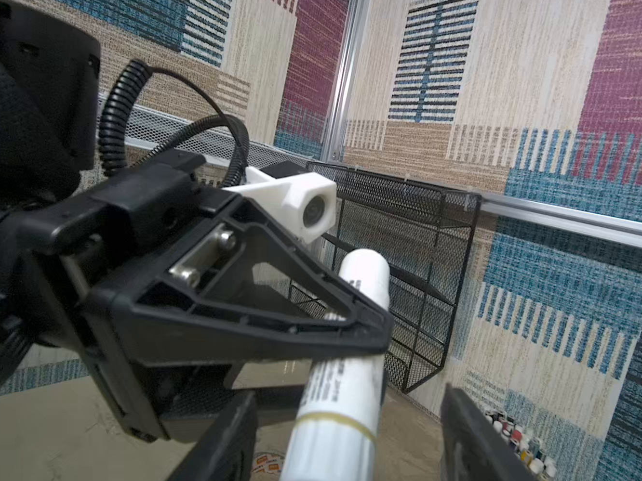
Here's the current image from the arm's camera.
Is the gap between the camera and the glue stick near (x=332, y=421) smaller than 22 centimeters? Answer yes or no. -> Yes.
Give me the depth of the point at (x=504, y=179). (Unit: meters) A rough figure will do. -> 0.52 meters.
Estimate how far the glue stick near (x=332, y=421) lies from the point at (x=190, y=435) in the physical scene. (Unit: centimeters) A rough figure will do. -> 6 centimeters.
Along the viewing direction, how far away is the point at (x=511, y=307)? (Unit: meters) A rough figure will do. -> 0.52 meters.
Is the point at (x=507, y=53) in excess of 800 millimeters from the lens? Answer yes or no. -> No.
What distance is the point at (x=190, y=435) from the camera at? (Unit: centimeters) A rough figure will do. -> 13 centimeters.
